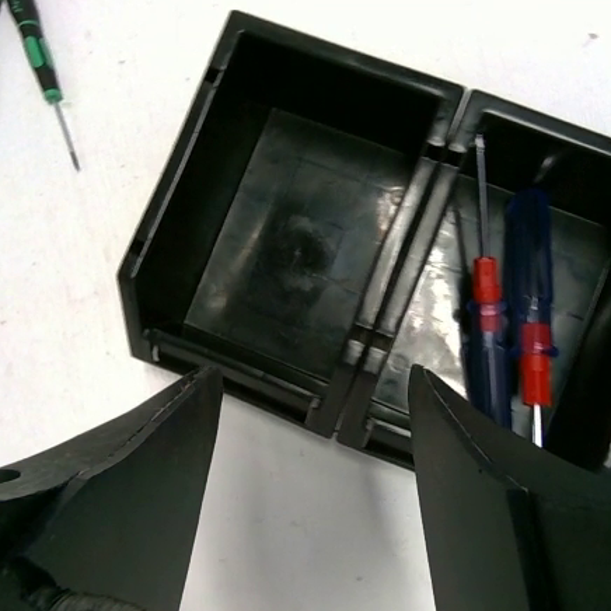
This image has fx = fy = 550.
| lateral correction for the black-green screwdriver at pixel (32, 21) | left |
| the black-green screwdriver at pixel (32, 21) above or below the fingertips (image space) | above |
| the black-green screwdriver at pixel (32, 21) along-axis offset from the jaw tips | 28.3cm |
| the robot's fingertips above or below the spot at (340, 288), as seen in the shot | below |
